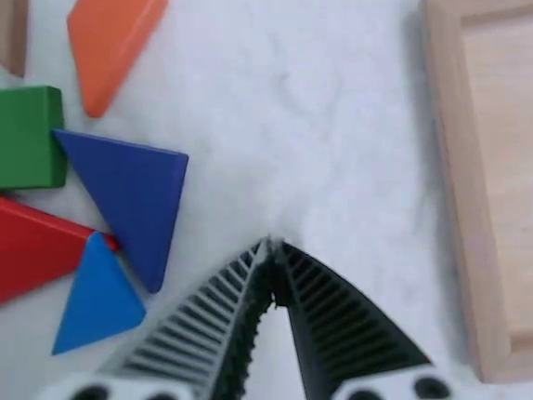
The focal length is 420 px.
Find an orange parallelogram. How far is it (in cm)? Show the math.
Pixel: (117, 25)
Edge pixels: (74, 5), (144, 47)
Size in pixels = sqrt((144 - 74)**2 + (47 - 5)**2) = 82 px
Physical size ~ 2.7 cm
Distance = focal length * physical size / size in pixels = 420 * 2.7 / 82 = 13.8 cm
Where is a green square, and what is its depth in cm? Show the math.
Pixel: (29, 136)
Edge pixels: (33, 86), (33, 188)
Size in pixels = 188 - 86 = 102 px
Physical size ~ 3.6 cm
Distance = focal length * physical size / size in pixels = 420 * 3.6 / 102 = 14.8 cm
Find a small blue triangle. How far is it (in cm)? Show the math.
Pixel: (96, 300)
Edge pixels: (70, 291), (144, 315)
Size in pixels = sqrt((144 - 70)**2 + (315 - 291)**2) = 78 px
Physical size ~ 2.5 cm
Distance = focal length * physical size / size in pixels = 420 * 2.5 / 78 = 13.5 cm
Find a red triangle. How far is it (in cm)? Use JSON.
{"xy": [32, 248], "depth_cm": 14.3}
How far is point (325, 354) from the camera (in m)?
0.088
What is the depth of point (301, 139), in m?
0.144
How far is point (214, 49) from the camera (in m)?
0.149
